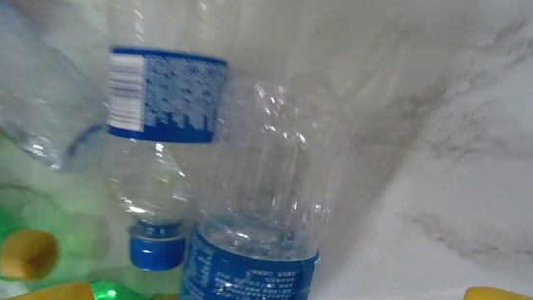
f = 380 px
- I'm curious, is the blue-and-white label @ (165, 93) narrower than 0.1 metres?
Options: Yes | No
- Yes
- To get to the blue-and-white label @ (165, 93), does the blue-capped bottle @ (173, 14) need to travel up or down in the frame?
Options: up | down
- down
